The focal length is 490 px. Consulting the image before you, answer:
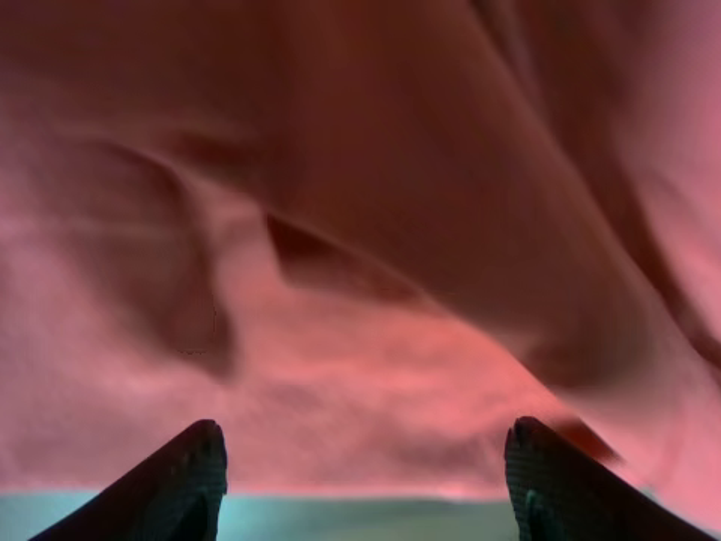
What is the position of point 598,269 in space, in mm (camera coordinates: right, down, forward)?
(53, 0, 108)

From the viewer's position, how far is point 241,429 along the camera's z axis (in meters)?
0.12

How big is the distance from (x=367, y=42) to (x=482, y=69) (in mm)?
20

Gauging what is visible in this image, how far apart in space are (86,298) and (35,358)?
16mm

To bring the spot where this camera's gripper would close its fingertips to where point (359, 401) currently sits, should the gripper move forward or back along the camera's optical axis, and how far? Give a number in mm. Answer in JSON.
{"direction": "forward", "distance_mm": 24}

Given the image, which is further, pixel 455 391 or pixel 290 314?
pixel 455 391

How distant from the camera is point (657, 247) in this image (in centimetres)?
11.3

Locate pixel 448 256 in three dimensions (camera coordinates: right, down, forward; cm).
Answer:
(1.8, -0.3, 10.1)

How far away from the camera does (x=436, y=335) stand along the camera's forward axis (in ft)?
0.37

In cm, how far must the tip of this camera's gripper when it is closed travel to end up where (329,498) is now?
5.2

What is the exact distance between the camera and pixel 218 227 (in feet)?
0.29

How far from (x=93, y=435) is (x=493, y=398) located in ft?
0.31

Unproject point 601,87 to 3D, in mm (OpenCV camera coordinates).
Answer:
(46, -34, 91)

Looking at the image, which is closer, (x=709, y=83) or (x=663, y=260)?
(x=709, y=83)

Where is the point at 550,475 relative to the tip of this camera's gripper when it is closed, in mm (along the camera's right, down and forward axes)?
(29, -2, -20)

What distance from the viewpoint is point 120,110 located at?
7.6cm

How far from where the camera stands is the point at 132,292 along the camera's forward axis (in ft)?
0.30

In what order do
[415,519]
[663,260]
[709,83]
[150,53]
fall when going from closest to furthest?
[150,53]
[709,83]
[663,260]
[415,519]

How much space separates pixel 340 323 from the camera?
10.5 centimetres

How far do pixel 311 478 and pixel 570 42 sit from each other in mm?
117

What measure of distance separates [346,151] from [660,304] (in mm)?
91

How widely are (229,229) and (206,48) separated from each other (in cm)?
3.0

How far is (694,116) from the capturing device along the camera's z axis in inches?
3.84

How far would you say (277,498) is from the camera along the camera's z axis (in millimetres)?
132

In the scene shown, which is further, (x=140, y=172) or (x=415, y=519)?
(x=415, y=519)

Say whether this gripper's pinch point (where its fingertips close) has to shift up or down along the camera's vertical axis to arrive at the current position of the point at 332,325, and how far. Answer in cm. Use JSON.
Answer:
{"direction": "up", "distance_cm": 2.2}

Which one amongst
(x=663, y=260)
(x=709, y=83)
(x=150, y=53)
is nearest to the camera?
(x=150, y=53)
